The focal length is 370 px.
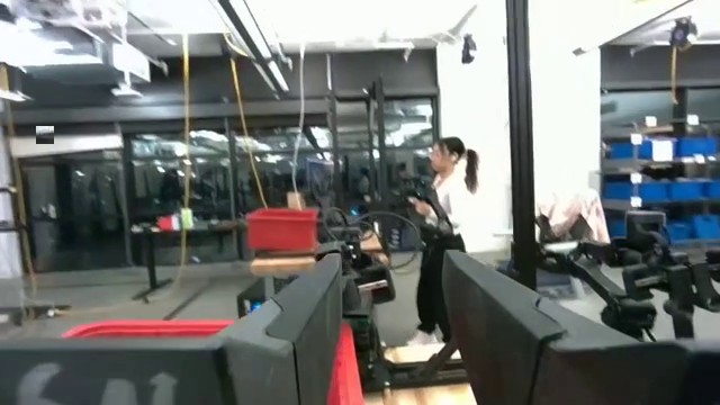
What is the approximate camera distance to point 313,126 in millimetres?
5330

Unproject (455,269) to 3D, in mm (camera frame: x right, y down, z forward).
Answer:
(24, 16, 94)

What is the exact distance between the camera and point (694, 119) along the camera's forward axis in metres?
4.878

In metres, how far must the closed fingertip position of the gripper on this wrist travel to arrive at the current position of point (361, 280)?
0.555

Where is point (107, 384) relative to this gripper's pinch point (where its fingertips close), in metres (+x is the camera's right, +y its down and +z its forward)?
(-0.035, -0.002, -0.074)

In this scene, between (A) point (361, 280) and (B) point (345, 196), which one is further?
(B) point (345, 196)

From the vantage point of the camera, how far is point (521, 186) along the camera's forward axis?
0.755 metres

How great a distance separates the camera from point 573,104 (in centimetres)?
394.1

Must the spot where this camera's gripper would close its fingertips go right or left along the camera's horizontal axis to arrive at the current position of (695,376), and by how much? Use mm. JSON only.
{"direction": "right", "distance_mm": 23}

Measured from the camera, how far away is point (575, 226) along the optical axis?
2738 millimetres

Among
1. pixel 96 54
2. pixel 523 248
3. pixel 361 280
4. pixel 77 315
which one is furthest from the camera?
pixel 96 54

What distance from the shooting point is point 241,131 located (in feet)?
17.554

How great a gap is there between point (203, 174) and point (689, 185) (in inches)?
265.71

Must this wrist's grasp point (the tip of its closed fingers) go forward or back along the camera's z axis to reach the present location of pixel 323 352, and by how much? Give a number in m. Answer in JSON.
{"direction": "back", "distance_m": 0.033}

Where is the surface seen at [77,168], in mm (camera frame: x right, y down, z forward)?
(-4076, -544, 5135)

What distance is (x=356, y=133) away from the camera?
5.229 meters

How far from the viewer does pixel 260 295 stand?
2801 millimetres

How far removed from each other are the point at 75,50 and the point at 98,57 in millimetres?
237

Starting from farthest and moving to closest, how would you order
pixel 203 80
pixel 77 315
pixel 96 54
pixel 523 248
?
1. pixel 203 80
2. pixel 96 54
3. pixel 77 315
4. pixel 523 248

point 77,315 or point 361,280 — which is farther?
point 77,315

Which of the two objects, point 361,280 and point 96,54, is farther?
point 96,54

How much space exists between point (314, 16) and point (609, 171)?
443.7cm

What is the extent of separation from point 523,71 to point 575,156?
3.586 meters

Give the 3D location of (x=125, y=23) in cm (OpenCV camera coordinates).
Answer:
(-287.4, -221.8, 435.6)

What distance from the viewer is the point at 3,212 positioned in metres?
4.295

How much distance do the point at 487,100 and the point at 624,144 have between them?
2.076 m

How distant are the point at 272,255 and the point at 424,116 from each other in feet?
11.108
